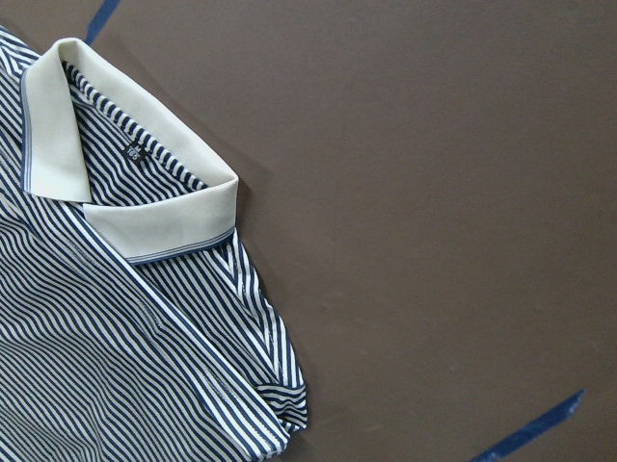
approx. length of the collar:
0.19 meters
camera range to the collar:
0.33 meters
